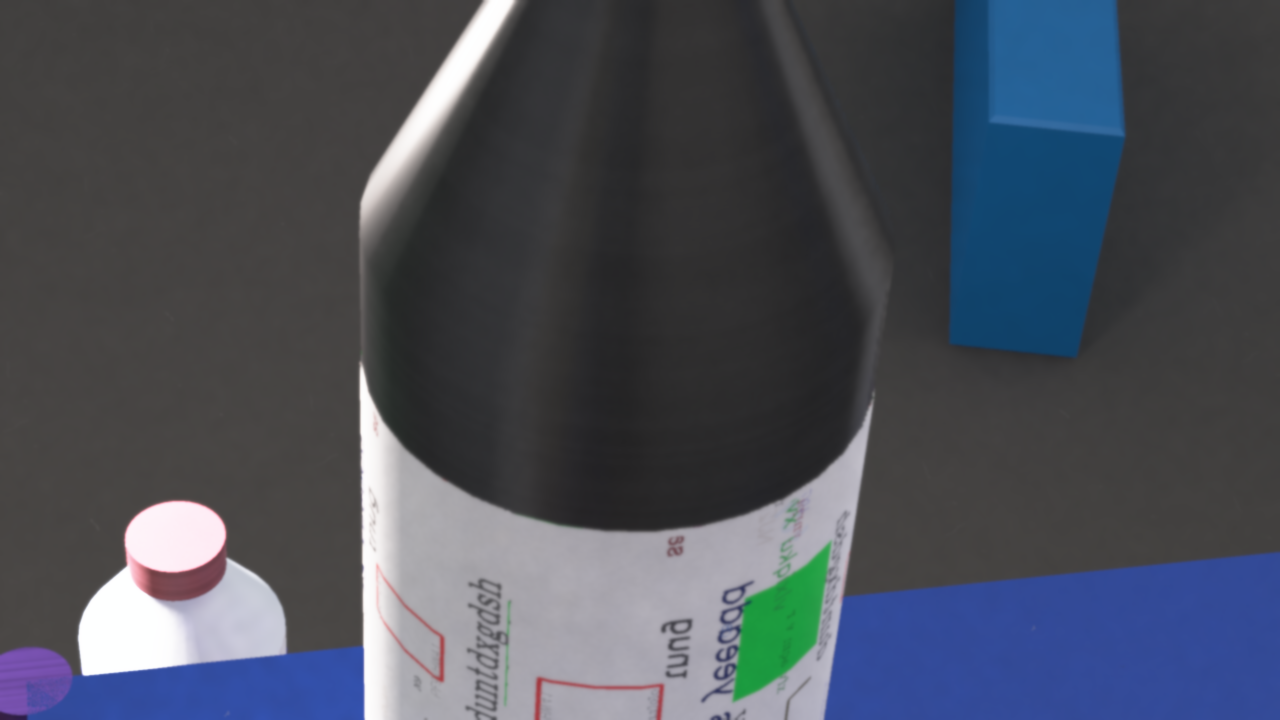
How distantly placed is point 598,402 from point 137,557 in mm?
517

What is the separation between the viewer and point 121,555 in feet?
6.192

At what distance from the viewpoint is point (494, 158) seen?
31.7 cm

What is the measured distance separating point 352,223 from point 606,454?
6.156 feet

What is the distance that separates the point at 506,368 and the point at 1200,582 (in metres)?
0.238

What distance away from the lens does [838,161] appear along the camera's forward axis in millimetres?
328

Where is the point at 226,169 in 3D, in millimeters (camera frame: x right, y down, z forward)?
(-344, -158, 2227)

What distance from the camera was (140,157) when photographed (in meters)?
2.232

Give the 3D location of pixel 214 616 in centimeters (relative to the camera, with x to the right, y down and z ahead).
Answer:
(-13.1, 7.9, 82.4)

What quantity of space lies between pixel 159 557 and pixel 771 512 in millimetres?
501

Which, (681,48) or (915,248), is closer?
(681,48)

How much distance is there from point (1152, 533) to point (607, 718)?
1655 millimetres

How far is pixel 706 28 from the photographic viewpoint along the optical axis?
30.9cm

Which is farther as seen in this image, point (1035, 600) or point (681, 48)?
point (1035, 600)

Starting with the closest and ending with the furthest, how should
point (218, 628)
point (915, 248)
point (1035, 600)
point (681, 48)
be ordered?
point (681, 48)
point (1035, 600)
point (218, 628)
point (915, 248)

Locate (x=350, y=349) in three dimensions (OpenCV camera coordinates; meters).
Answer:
(-0.223, -0.008, 2.066)

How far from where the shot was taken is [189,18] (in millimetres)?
2388

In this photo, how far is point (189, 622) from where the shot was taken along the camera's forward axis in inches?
32.30

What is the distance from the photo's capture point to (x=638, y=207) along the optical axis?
0.313 metres

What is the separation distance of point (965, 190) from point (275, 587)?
0.636 meters

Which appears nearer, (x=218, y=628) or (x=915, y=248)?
(x=218, y=628)

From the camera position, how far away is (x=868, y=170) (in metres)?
0.342

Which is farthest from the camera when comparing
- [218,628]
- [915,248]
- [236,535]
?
[915,248]
